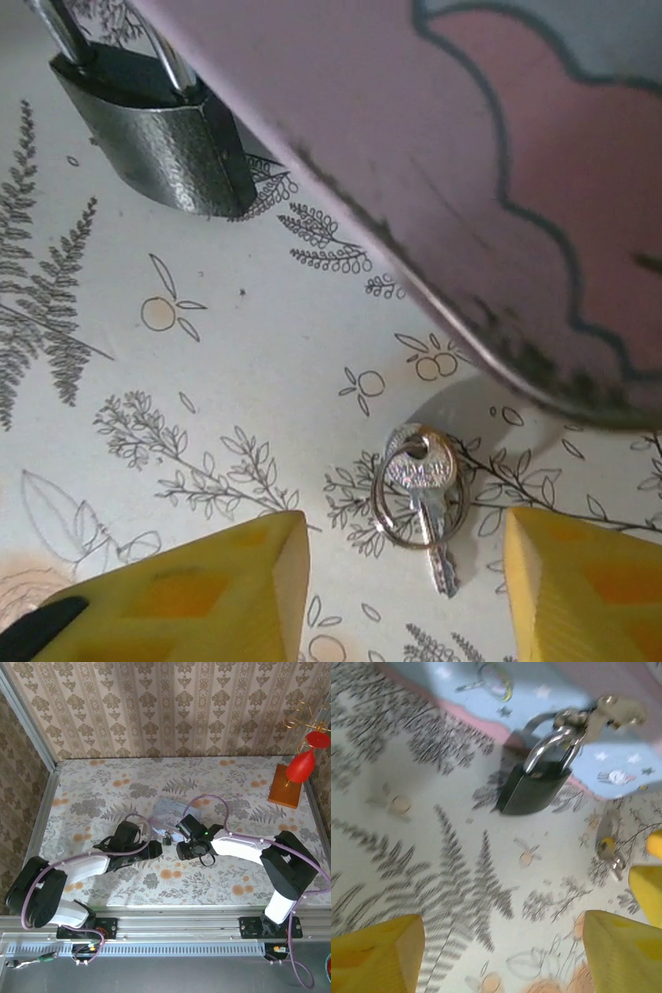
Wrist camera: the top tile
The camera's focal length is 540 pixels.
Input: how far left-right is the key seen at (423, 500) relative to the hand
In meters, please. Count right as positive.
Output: 0.004
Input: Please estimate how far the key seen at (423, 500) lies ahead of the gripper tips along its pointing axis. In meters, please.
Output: 0.020
